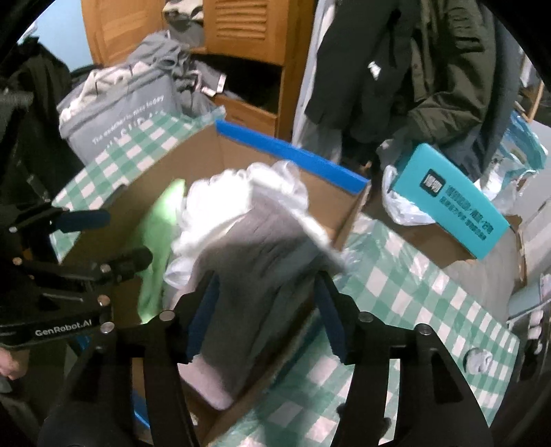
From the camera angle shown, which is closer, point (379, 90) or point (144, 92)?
point (379, 90)

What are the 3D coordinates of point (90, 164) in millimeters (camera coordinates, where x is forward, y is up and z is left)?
(358, 137, 417)

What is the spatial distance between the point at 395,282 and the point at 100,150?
680 millimetres

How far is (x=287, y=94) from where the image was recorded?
0.624 m

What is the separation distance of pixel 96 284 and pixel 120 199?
0.140 m

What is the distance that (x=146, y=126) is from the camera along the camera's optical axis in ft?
1.406

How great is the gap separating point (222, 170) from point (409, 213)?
0.402m

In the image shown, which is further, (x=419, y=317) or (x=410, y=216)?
(x=410, y=216)

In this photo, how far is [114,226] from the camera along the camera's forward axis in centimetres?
20.2

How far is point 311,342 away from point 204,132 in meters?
0.299

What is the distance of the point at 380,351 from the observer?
54mm

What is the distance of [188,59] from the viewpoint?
63.8cm

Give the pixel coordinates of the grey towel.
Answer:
(255, 261)

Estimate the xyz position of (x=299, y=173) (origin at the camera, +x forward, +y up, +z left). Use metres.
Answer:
(0.246, 0.059, -0.038)

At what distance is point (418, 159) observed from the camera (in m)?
0.349

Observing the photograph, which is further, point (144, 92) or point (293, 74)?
point (293, 74)

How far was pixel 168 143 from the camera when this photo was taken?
1.325 ft

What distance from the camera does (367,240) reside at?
27.8cm
